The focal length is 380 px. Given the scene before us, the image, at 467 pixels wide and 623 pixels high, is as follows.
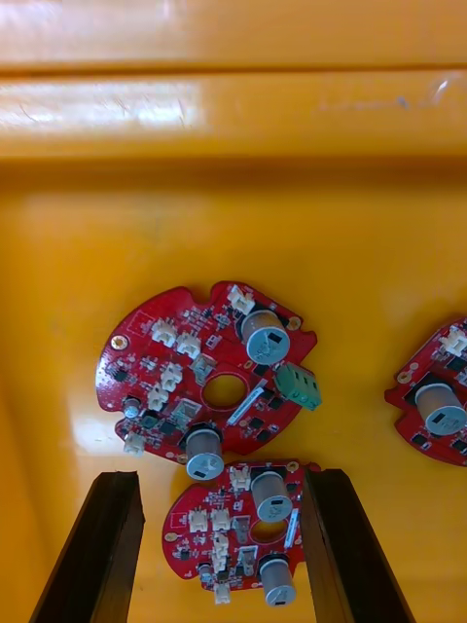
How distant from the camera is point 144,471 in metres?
0.192

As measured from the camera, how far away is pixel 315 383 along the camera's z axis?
0.538 feet

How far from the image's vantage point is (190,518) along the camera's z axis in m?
0.180

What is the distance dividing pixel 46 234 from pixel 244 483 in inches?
5.32

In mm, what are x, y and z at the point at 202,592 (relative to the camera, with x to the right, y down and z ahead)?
(-13, 173, 225)

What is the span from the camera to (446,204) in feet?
0.473

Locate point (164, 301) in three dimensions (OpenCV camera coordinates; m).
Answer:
(-0.022, 0.000, 0.145)

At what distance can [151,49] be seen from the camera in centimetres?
12.6

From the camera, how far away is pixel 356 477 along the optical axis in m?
0.192

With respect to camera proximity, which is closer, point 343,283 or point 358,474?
point 343,283

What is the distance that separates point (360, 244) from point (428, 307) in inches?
1.63

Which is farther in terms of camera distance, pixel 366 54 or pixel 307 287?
pixel 307 287

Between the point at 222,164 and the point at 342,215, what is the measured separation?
5.0cm

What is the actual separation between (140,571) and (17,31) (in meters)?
0.265

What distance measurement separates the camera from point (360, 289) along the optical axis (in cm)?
15.6

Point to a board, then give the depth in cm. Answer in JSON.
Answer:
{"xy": [195, 364], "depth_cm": 15.6}

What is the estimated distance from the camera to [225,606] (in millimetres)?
230

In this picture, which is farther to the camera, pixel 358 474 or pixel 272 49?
pixel 358 474
